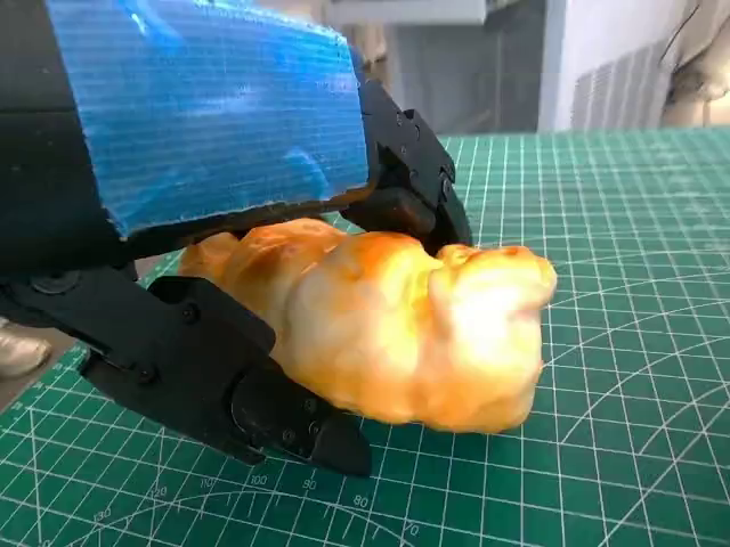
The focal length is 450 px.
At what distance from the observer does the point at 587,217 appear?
0.210m

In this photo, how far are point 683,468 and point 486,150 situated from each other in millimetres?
215

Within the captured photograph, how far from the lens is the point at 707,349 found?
5.57 inches

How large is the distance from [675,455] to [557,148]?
203mm

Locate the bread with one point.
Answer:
(399, 329)

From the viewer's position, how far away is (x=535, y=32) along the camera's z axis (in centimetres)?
114.6

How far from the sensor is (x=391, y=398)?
10.6 cm

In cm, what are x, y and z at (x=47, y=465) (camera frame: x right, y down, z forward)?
(-10.4, 6.3, 14.6)

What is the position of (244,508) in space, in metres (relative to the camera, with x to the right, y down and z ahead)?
(-0.033, 0.065, 0.124)

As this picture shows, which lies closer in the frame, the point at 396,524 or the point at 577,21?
the point at 396,524

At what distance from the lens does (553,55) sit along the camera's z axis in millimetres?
1158

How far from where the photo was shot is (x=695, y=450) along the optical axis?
0.117 m

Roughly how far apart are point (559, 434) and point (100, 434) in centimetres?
14.9

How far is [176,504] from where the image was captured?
0.128 m

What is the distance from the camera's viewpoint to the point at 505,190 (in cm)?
24.1

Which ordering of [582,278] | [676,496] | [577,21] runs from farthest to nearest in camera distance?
[577,21] → [582,278] → [676,496]

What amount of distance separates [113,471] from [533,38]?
1.334 metres

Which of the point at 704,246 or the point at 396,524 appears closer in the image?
the point at 396,524
